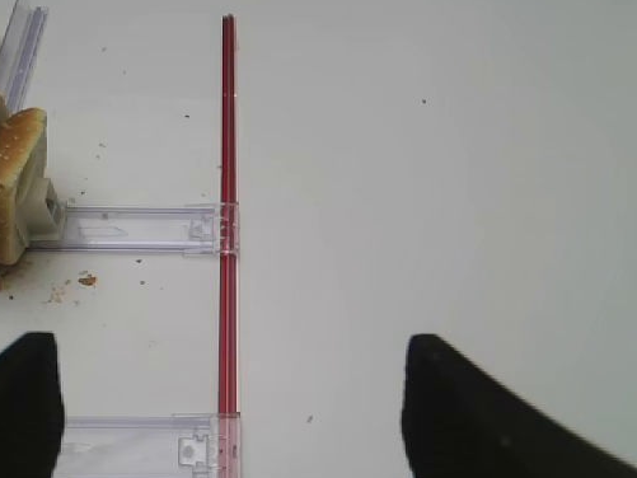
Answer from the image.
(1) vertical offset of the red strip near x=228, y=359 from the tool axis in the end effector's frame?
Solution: down by 14 centimeters
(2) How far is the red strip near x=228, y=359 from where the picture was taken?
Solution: approximately 36 centimeters
